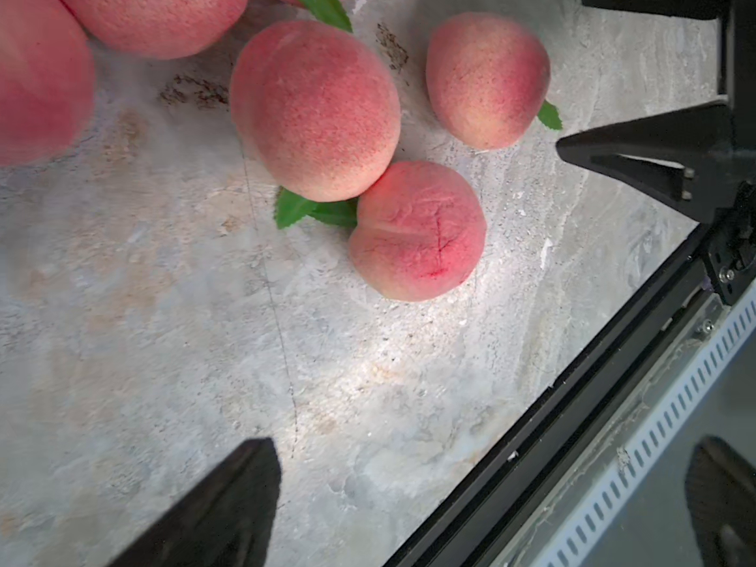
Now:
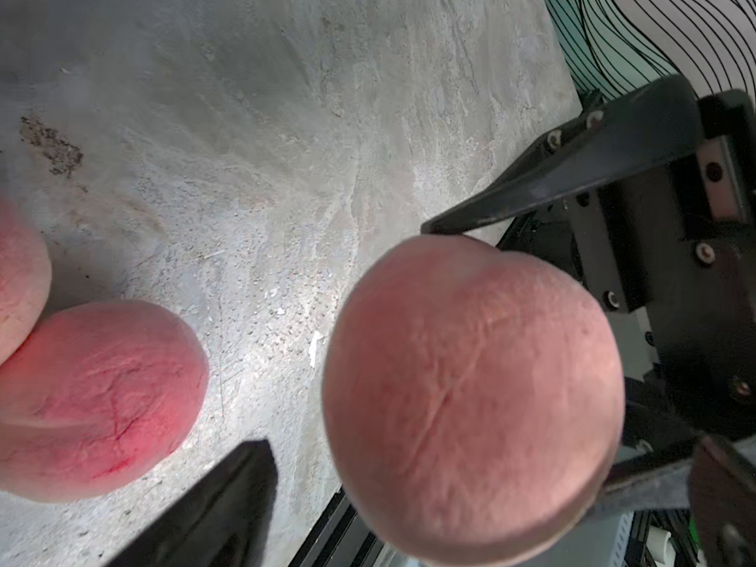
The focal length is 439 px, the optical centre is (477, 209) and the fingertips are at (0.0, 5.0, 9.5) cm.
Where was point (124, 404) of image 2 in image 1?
[444, 227]
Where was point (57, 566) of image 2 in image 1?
[370, 355]
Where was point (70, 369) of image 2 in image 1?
[412, 194]
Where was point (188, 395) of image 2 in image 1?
[479, 238]
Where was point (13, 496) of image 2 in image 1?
[353, 294]
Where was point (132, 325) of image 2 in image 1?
[447, 176]
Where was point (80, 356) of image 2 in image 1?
[418, 187]
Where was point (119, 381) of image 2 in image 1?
[441, 210]
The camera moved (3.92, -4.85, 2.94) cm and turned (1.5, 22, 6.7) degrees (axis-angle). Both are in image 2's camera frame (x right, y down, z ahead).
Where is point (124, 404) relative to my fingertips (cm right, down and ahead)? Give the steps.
Match in image 1: (444, 227)
Lens distortion: small, but non-square pixels can throw off triangulation
Estimated depth ~ 16.8 cm
Right of the camera ~ -13.6 cm
Down from the camera ~ 7.0 cm
From the fingertips = (right, down, depth) - fingertips = (-13.6, 7.0, 16.8) - (0.0, 5.0, 9.5) = (-13.6, 2.0, 7.3) cm
If I closed now, would that point be between the fingertips? no
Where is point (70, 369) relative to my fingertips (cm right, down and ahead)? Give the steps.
Match in image 1: (412, 194)
Lens distortion: small
Without the rotation = (412, 194) rotated by (-1.5, -22, -6.7) degrees = (219, 224)
Disparity in x = 219 - 70 = 149 px
Pixels from centre = 219 - 477 = -258 px
Depth = (focal length * move right - pixels from centre * move ahead) / disparity = (439 * 3.92 - (-258) * 2.94) / 149 = (1720.88 - (-758.52)) / 149 = 2479.4 / 149 = 16.6 cm
Right of the camera ~ -15.5 cm
Down from the camera ~ 5.7 cm
From the fingertips = (right, down, depth) - fingertips = (-15.5, 5.7, 16.6) - (0.0, 5.0, 9.5) = (-15.5, 0.7, 7.1) cm
If I closed now, would that point be between the fingertips? no
